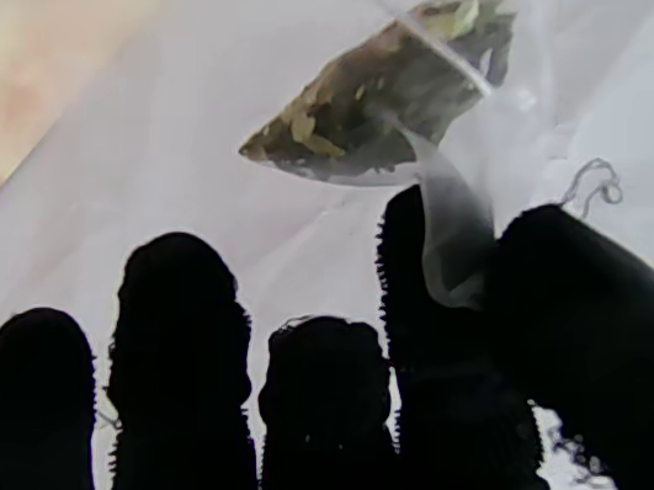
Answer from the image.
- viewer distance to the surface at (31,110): 37 cm.
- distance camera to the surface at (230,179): 37 cm.
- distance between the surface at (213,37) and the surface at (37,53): 11 cm.
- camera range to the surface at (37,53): 35 cm.
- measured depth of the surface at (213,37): 42 cm.
